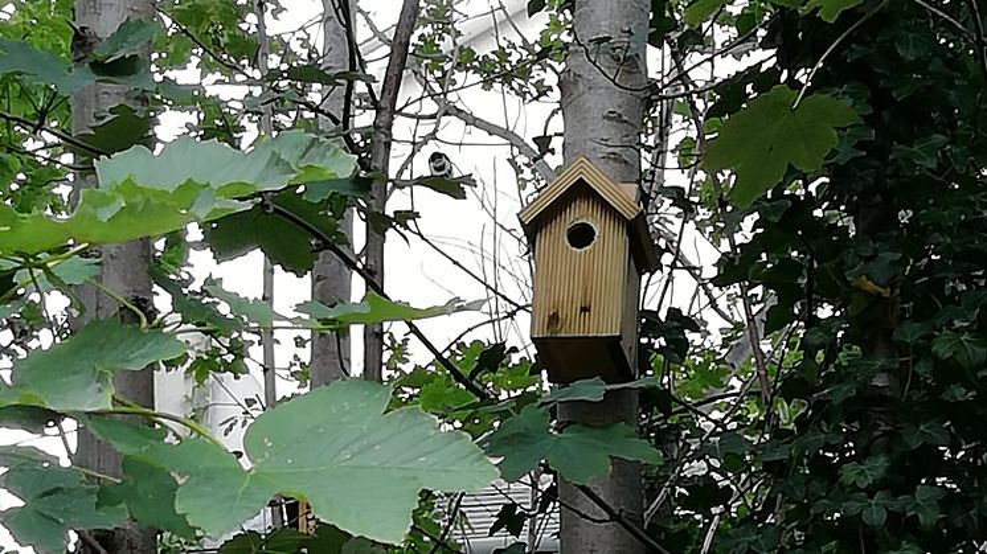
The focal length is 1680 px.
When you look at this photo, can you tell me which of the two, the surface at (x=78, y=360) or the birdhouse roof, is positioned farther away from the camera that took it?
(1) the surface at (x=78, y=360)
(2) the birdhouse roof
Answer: 2
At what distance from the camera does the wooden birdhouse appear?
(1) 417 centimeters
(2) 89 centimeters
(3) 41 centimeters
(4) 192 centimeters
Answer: 4
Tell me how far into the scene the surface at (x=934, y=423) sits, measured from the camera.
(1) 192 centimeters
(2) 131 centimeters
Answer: 1
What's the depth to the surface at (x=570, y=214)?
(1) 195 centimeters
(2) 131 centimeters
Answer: 1
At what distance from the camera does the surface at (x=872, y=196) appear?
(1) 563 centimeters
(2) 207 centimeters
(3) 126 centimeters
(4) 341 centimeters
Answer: 2
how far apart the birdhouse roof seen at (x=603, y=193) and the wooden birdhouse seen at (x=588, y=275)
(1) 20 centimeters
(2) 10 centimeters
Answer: 2
